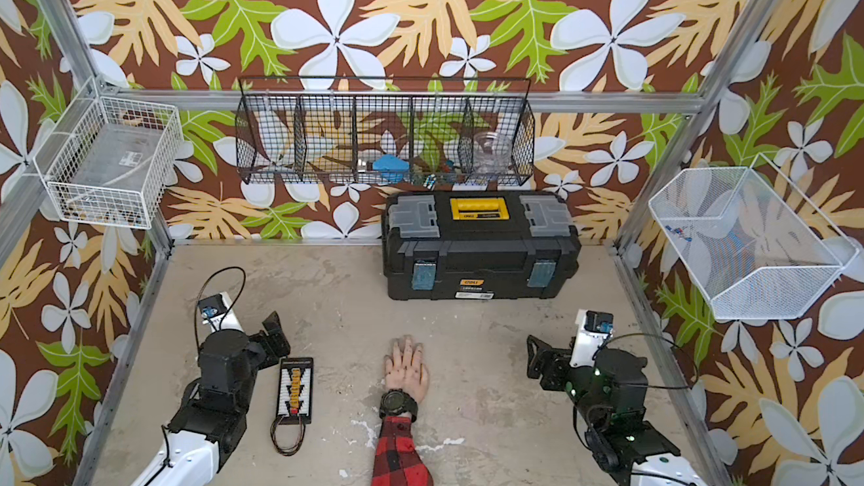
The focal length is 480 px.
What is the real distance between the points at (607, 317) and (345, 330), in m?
0.54
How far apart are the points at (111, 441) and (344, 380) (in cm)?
45.7
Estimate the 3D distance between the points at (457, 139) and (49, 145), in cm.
75.1
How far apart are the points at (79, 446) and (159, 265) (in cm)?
48.9
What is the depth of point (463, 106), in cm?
94.1
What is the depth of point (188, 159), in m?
1.08
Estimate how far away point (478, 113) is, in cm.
95.6
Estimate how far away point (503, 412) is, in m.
0.95
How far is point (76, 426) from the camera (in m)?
0.90
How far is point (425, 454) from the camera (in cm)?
89.1
